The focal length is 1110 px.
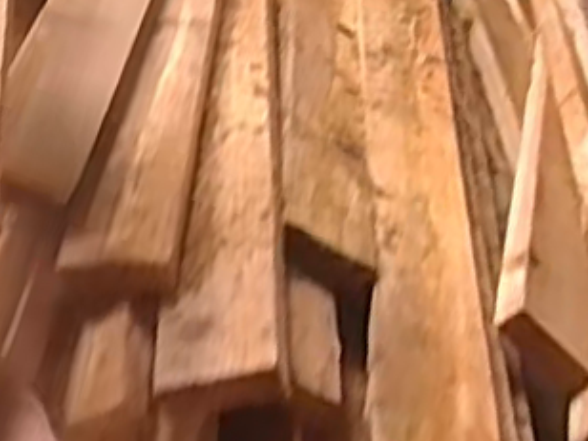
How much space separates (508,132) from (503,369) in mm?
261

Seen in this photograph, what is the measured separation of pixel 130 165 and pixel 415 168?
0.171 meters

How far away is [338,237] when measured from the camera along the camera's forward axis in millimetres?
548

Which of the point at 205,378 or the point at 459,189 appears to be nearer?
the point at 205,378

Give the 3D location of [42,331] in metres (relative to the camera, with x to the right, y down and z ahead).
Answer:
(-0.106, 0.047, 0.463)

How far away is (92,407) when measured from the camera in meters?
0.449

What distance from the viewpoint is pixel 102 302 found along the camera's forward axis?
48.2 cm

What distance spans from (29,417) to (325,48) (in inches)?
15.65

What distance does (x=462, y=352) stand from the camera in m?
0.529

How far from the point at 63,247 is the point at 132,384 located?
72 millimetres

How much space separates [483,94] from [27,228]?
41.0 centimetres

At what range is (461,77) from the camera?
29.35 inches

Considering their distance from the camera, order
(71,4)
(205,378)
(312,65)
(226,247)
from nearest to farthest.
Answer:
(205,378) → (226,247) → (71,4) → (312,65)

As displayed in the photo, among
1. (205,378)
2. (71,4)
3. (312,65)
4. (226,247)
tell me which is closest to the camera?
(205,378)

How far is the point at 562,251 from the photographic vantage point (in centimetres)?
65.7

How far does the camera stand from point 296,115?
61.0cm

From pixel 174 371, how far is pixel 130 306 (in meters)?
0.047

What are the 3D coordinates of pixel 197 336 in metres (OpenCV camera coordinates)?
(-0.041, 0.048, 0.461)

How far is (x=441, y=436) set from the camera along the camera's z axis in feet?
1.606

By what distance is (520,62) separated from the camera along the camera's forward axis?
32.85 inches

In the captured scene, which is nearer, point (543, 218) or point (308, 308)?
point (308, 308)

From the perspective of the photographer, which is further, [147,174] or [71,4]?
[71,4]

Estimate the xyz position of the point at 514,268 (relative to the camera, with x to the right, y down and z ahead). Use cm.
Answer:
(11.2, 2.4, 58.7)
